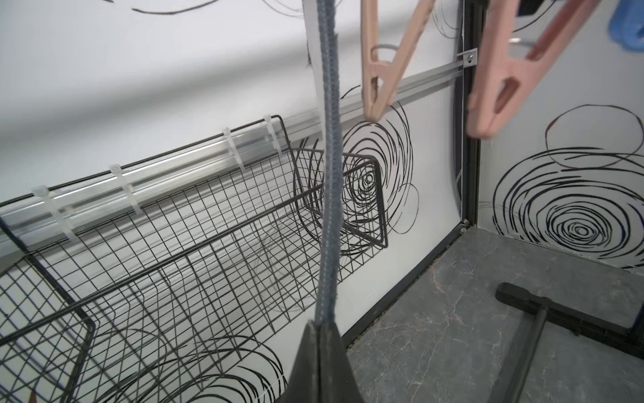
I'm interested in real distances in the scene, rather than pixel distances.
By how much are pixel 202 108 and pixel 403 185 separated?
0.44m

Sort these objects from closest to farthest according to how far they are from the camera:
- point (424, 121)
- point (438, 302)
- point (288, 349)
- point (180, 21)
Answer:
1. point (180, 21)
2. point (288, 349)
3. point (438, 302)
4. point (424, 121)

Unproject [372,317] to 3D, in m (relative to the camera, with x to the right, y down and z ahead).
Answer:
(0.113, 0.228, 0.482)

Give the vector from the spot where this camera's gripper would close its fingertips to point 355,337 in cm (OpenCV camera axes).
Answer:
(7.2, 20.1, 35.9)

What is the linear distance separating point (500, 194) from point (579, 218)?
145 millimetres

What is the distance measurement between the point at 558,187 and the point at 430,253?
29.5 centimetres

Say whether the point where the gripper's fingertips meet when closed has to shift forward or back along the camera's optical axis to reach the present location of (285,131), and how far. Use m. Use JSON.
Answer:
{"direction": "forward", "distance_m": 0.195}

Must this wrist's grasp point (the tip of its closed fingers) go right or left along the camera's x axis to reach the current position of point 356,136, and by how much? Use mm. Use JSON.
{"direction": "right", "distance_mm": 68}

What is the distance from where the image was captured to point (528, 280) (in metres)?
0.45

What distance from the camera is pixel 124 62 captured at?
0.21 m

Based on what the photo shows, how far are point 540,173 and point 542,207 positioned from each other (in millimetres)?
79

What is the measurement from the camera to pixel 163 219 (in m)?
0.25

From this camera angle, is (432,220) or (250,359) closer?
(250,359)

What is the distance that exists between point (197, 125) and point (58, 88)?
0.357ft

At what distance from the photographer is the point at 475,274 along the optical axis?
48.8cm

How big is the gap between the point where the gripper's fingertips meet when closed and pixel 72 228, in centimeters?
24.2

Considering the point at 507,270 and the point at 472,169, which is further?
the point at 472,169

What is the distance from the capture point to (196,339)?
1.076ft

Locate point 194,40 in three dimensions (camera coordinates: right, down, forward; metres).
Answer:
(-0.134, -0.164, 0.241)

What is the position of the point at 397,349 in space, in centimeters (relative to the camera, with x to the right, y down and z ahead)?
(14.1, 24.6, 40.6)

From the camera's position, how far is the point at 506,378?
331mm

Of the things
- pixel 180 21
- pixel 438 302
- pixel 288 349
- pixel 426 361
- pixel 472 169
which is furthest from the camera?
pixel 472 169

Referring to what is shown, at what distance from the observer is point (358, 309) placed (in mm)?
500

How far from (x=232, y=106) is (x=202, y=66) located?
0.154ft

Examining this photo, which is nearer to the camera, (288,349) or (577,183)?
(288,349)

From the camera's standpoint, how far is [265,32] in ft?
0.91

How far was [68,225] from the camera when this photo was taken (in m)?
0.20
